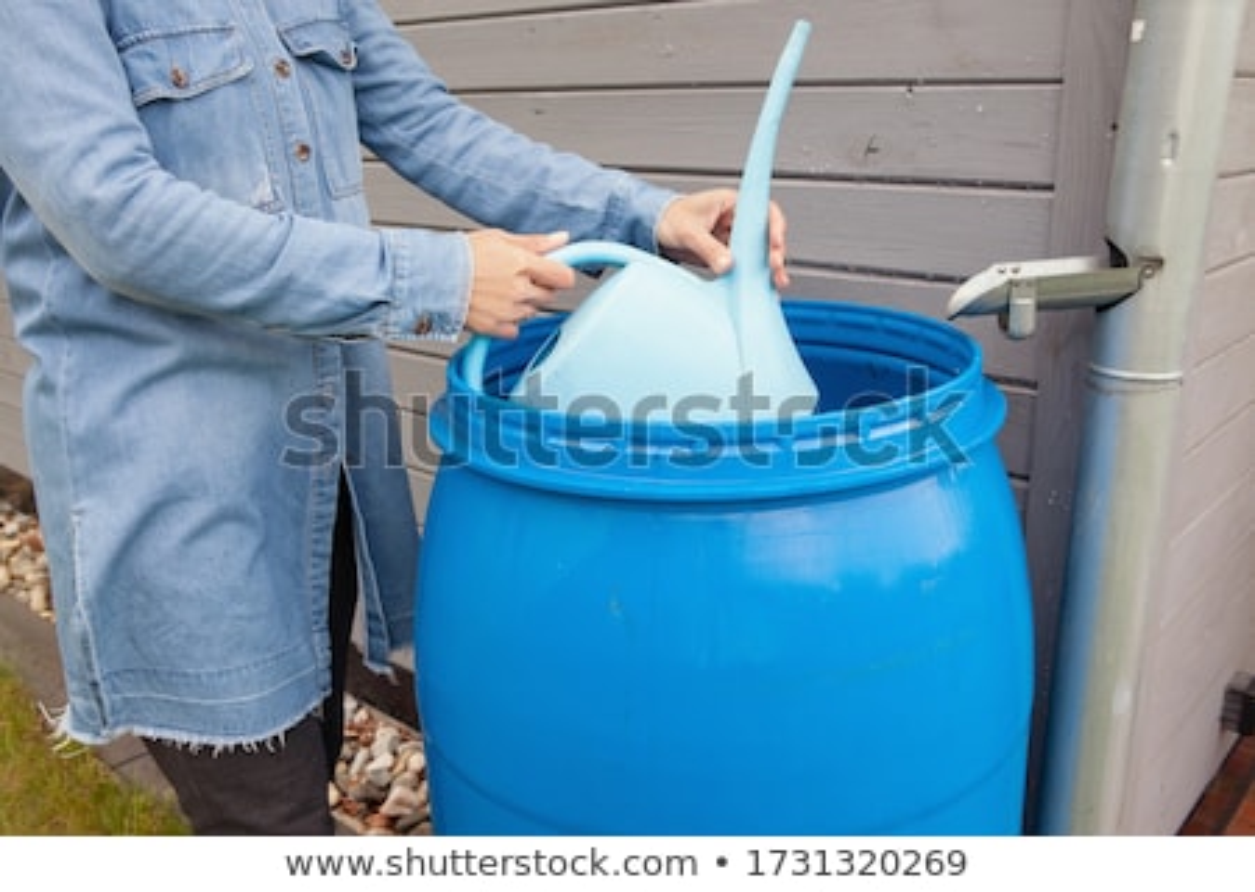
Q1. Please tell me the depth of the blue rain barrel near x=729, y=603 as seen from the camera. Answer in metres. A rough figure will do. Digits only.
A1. 1.6

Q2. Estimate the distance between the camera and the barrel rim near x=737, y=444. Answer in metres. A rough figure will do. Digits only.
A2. 1.6

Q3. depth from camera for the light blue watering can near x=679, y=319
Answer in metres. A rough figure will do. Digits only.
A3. 1.7

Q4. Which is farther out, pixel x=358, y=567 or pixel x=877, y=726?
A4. pixel x=358, y=567

